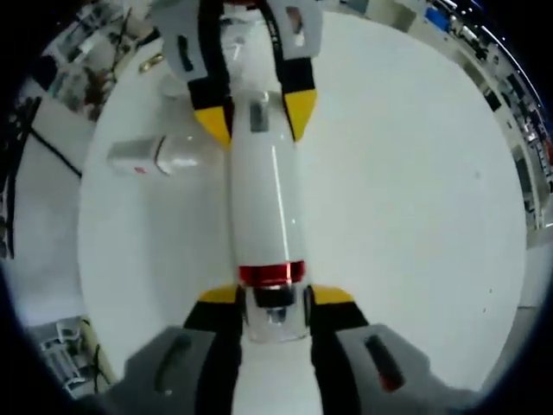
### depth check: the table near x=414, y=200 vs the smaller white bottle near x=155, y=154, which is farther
table

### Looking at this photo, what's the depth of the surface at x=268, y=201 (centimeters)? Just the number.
9.8

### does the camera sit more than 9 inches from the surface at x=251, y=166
no

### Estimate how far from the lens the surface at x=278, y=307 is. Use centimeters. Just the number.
8.5

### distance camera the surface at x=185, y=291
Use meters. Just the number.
0.122

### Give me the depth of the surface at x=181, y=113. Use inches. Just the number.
6.2

